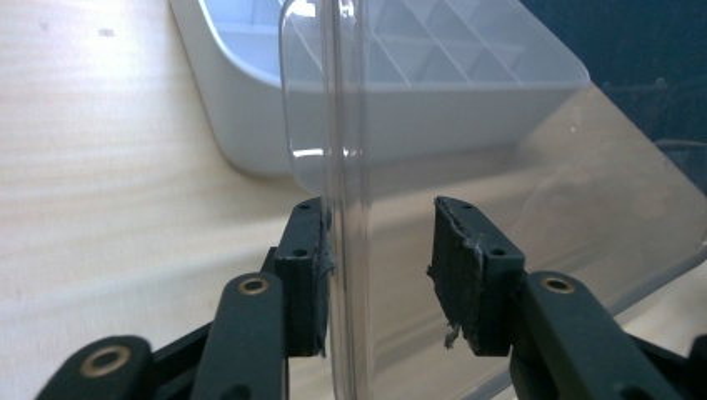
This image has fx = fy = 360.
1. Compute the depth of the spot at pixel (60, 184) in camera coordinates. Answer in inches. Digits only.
7.1
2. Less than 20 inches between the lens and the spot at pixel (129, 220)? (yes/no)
yes
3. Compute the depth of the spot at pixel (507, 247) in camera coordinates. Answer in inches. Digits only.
3.0
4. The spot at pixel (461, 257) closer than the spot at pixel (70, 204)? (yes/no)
yes
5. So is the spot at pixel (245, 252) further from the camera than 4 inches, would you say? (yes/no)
yes
